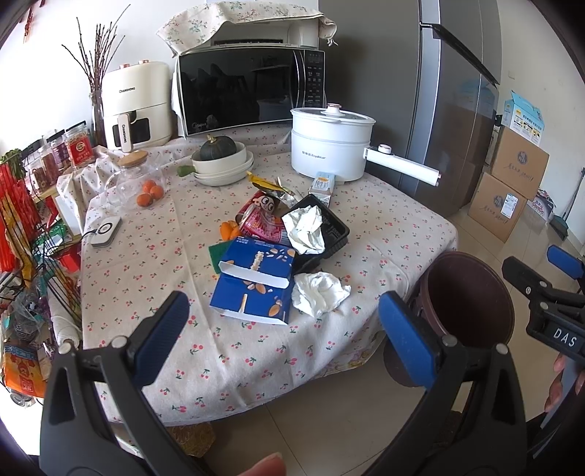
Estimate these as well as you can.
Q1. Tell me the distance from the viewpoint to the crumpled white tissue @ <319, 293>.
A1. I'd estimate 28.9 cm.

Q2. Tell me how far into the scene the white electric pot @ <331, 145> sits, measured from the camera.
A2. That's 50.5 cm.

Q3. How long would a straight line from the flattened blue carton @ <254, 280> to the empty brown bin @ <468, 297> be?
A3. Somewhere around 51.8 cm.

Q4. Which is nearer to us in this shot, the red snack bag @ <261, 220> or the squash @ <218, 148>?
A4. It's the red snack bag.

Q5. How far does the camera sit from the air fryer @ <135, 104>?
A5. It's 48.3 cm away.

